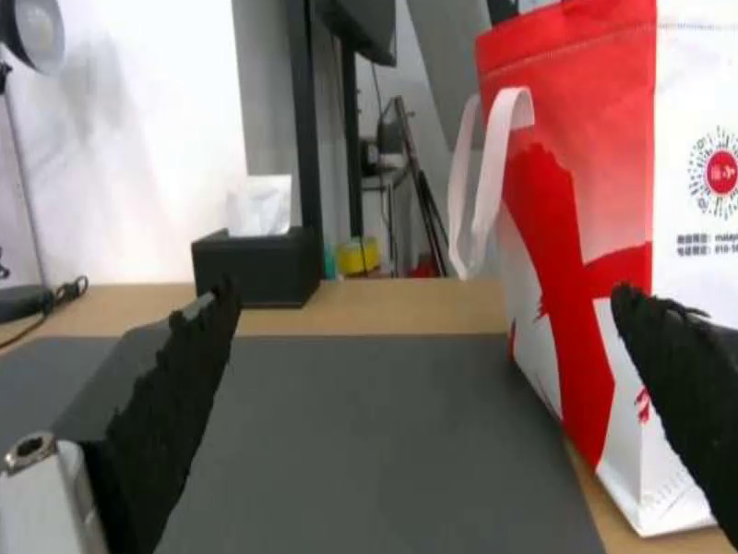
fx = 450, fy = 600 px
Input: The spot at (495,66) — depth?
Output: about 36.8 cm
Input: What's the distance from my viewpoint to the takeout bag at (685,240)?
Output: about 28.6 cm
Input: Tell me the distance from the viewpoint to the spot at (391,215).
Output: about 203.3 cm
Input: The spot at (100,189) and the spot at (400,541): which one is nearer to the camera?
Output: the spot at (400,541)
Input: does the spot at (402,484) sit further than 70 cm away from the lens
True or false?
Output: false
Input: Is the spot at (269,170) nearer the camera than the spot at (187,542) is? True or false?
Output: false
Input: How far is the takeout bag at (685,240) away from the spot at (187,542)?
Output: about 39.4 cm
